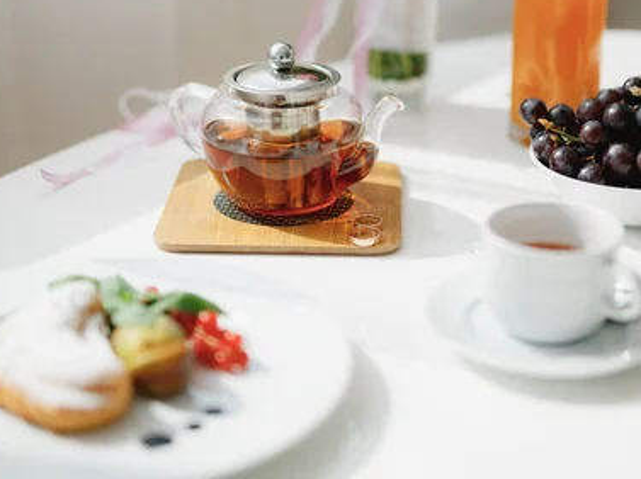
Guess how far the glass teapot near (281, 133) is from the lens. 127.9cm from the camera.
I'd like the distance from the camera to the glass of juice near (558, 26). Approximately 144.5cm.
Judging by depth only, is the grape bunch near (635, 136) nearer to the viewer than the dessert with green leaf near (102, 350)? nope
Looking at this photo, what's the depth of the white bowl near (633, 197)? 125.6cm from the camera.
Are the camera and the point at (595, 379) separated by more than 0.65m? yep
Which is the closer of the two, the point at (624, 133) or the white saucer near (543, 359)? Looks like the white saucer near (543, 359).
